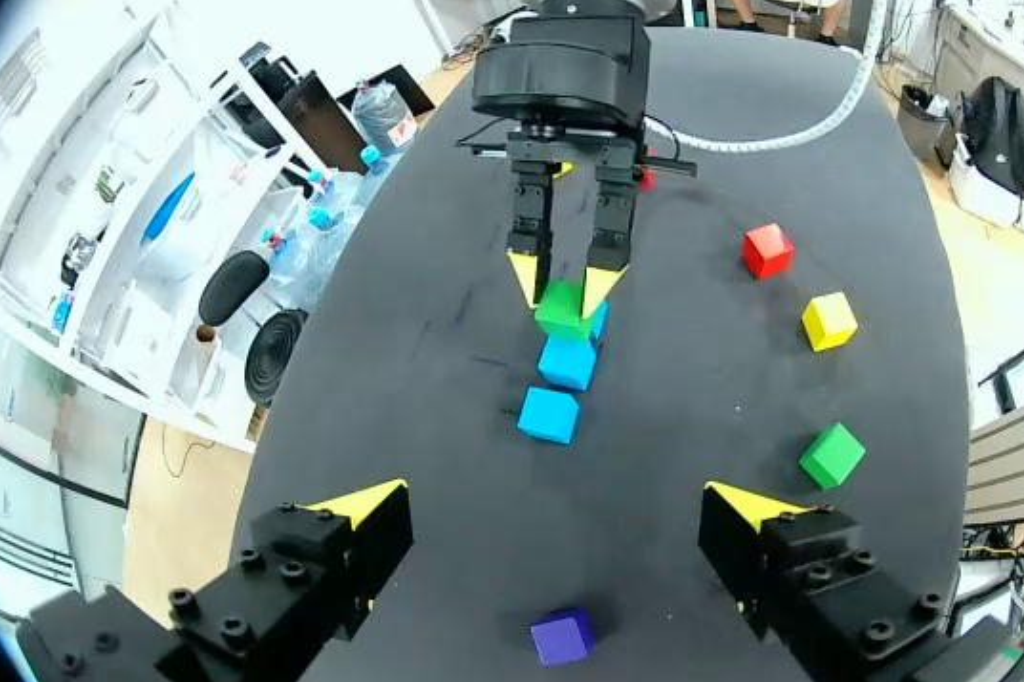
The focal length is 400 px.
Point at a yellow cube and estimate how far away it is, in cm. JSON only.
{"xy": [830, 321], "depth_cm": 23.5}
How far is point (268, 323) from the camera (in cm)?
104.2
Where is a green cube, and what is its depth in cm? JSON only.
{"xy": [837, 451], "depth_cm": 20.1}
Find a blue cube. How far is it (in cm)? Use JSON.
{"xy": [549, 413], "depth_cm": 26.6}
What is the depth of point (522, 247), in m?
0.24
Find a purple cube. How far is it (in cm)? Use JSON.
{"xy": [562, 637], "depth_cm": 19.8}
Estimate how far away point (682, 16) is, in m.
1.66
